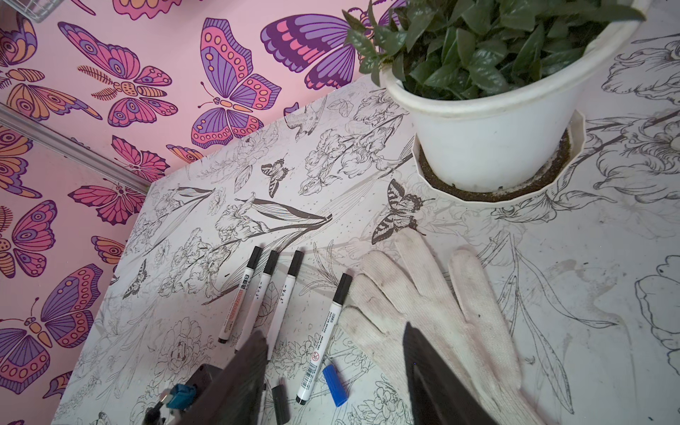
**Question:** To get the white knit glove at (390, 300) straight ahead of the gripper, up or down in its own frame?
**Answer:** Down

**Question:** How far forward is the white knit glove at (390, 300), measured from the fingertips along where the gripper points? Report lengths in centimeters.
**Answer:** 13.1 cm

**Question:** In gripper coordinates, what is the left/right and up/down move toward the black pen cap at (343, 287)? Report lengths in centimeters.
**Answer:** Right 1.0 cm and down 12.2 cm

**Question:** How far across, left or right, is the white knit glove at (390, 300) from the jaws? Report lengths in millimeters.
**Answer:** Right 61 mm

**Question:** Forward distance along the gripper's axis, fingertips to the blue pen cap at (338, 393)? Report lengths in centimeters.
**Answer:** 7.8 cm

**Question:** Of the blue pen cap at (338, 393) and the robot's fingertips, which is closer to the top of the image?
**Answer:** The robot's fingertips

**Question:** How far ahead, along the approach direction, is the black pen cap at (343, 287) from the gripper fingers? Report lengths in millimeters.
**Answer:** 159 mm

